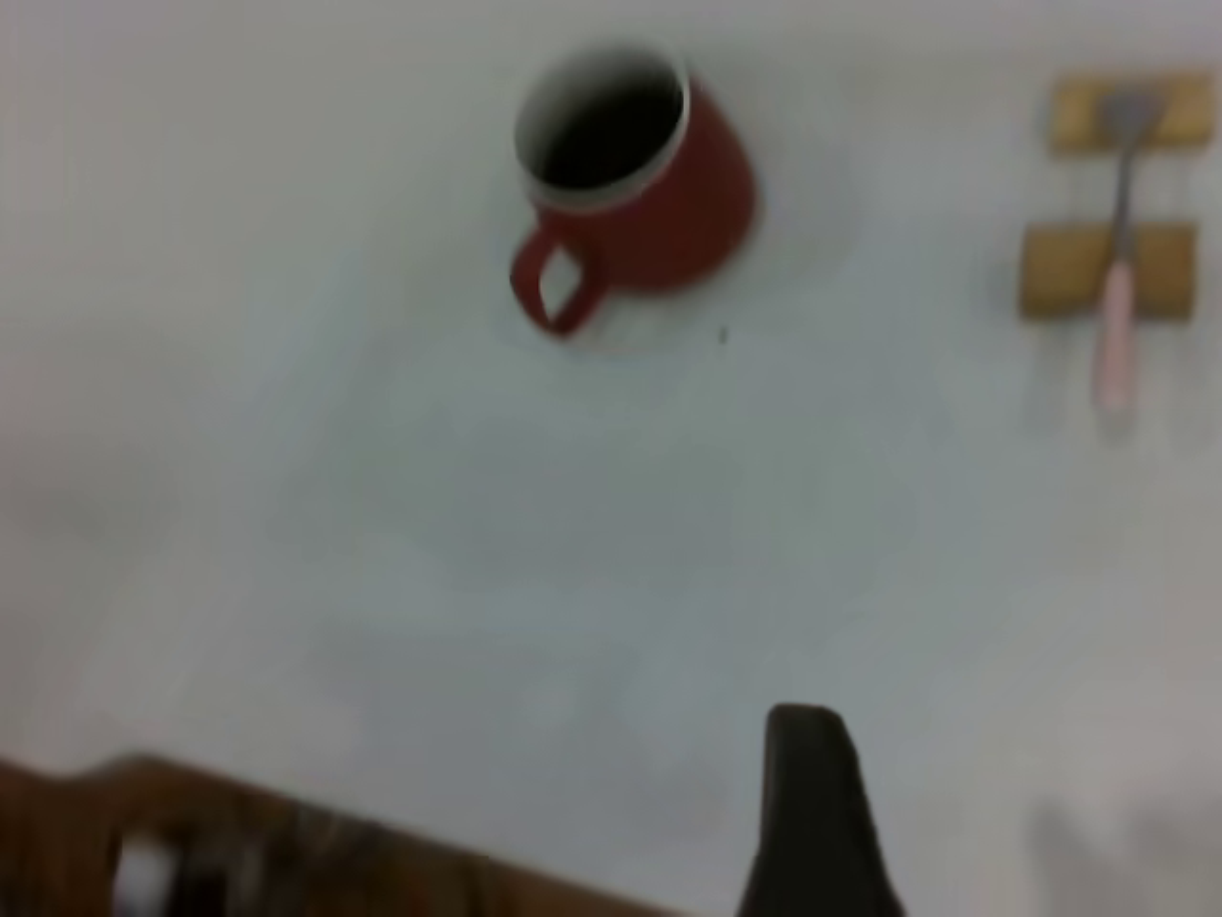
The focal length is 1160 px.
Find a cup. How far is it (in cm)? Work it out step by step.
Location: (638, 180)
Endpoints: (562, 61), (659, 292)
Span in the image = sqrt((659 - 562)^2 + (292 - 61)^2) = 251 px
True span: about 10.6 cm
Depth = focal length * true span / span in the image = 1160 * 10.6 / 251 = 49.0 cm
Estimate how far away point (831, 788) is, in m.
0.103
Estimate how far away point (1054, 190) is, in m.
0.478
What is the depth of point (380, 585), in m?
0.539
